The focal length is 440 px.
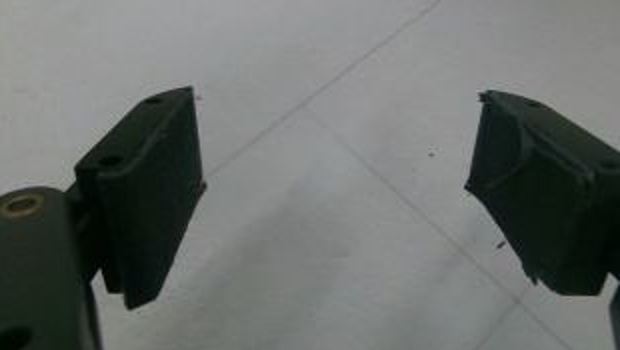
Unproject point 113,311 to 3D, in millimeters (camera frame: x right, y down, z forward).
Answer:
(-57, 39, 126)

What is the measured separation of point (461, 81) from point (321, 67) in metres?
0.052

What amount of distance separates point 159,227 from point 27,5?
151mm

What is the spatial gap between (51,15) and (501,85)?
0.596 feet

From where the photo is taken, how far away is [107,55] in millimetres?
167

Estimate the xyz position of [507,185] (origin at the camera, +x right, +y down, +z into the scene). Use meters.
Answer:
(0.044, 0.002, 0.098)

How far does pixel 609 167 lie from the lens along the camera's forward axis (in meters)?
0.074

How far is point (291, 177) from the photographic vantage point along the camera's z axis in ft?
0.473

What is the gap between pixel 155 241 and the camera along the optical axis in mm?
87

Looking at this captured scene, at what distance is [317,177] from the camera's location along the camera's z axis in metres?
0.144

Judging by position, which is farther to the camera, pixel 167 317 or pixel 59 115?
pixel 59 115

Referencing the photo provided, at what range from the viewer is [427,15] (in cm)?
17.5

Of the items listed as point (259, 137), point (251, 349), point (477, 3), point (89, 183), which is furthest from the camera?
point (477, 3)

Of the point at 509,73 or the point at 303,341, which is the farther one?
the point at 509,73

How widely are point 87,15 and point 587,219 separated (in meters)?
0.188

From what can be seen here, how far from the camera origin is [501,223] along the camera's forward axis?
0.103m

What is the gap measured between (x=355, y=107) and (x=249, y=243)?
61 mm

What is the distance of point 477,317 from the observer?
0.124m

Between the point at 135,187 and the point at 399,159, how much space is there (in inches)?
3.66

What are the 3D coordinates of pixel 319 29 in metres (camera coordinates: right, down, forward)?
(0.004, -0.059, 0.172)

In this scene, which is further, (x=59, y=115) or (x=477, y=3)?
(x=477, y=3)

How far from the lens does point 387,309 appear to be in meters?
0.126

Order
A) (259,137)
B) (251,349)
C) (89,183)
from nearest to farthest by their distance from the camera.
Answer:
(89,183), (251,349), (259,137)
